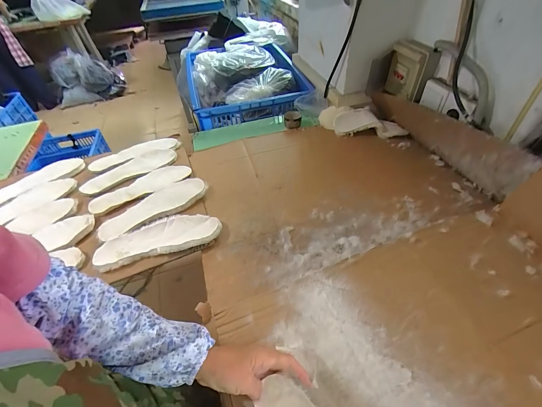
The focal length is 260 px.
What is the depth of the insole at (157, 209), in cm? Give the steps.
Opposite edges: (97, 235), (206, 184)
Physical size ≈ 31.5 cm
Size in pixels = √((206 − 97)² + (235 − 184)²) = 120 px
Depth = focal length × physical size ÷ size in pixels = 260 × 31.5 ÷ 120 = 68.2 cm
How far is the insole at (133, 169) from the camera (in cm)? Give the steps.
Opposite edges: (80, 191), (175, 150)
Physical size ≈ 31.7 cm
Size in pixels = √((175 − 80)² + (191 − 150)²) = 103 px
Depth = focal length × physical size ÷ size in pixels = 260 × 31.7 ÷ 103 = 80.0 cm
